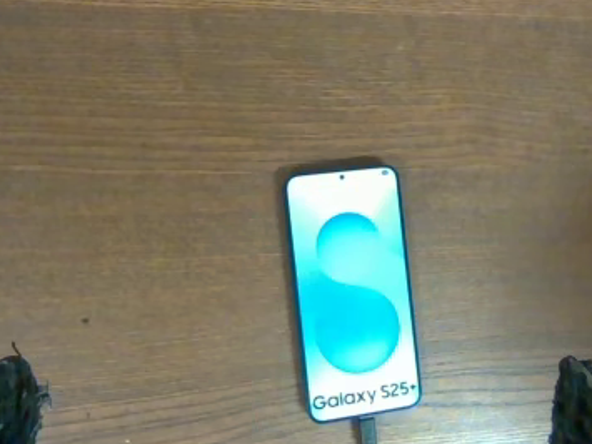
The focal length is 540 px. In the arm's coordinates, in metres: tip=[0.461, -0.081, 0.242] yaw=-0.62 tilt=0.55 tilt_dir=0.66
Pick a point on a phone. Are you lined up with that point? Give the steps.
Phone: pixel (344, 204)
Spot straight below the gripper: (233, 279)
Gap right in the picture ≈ 0.068 m
Gap up in the picture ≈ 0.047 m
Picture right, in the arm's axes = (cos(yaw), sin(yaw)) = (cos(-0.62), sin(-0.62)) = (0.814, -0.581)
Picture up, in the arm's axes = (-sin(yaw), cos(yaw)) = (0.581, 0.814)
Move = gap right * picture right + gap up * picture up = 0.068 * (0.814, -0.581) + 0.047 * (0.581, 0.814) = (0.083, -0.001) m
Goal = tip + move = (0.461, -0.081) + (0.083, -0.001) = (0.544, -0.082) m
Distance to move = sqrt(0.083^2 + (-0.001)^2) = 0.083 m
Lined up (within 0.02 m)? 0.083 >= 0.02, so no
